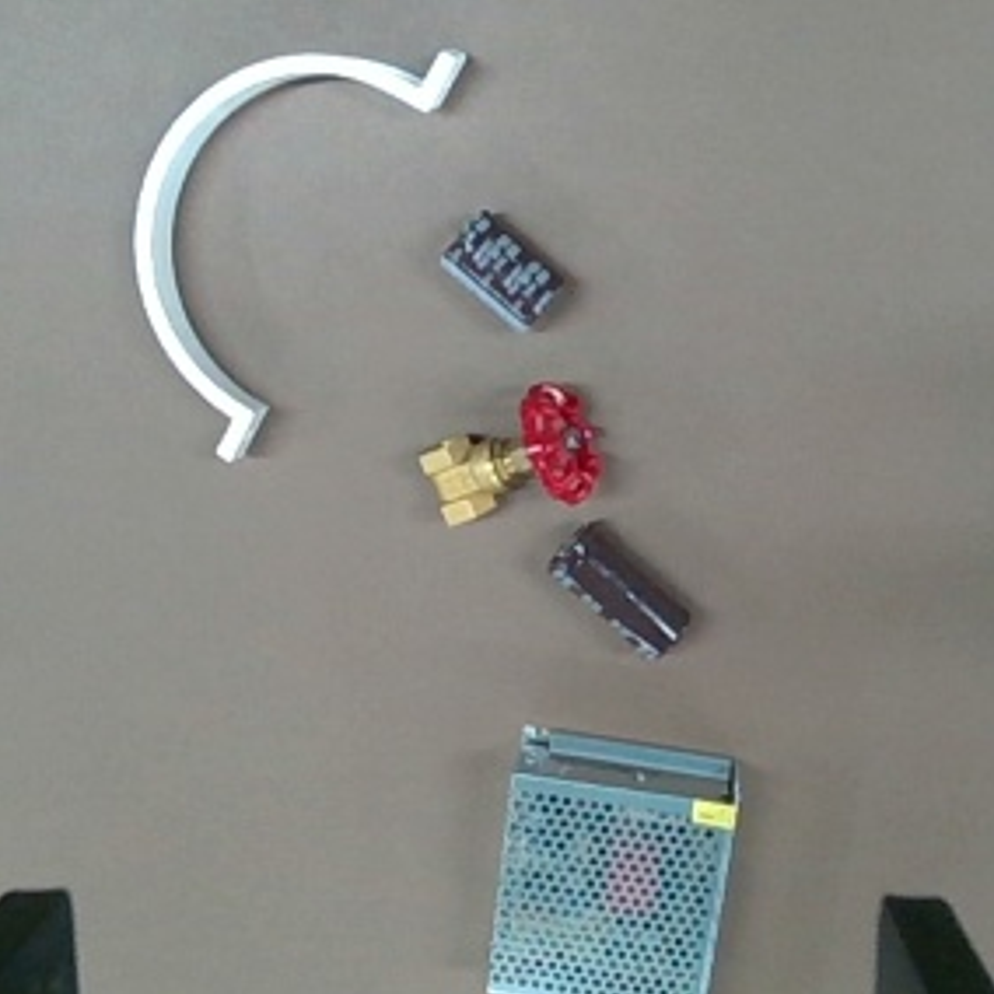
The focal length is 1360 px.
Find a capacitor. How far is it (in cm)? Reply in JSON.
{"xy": [505, 260], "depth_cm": 56.0}
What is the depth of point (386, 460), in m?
0.606
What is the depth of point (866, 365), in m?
0.579
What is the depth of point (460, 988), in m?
0.653
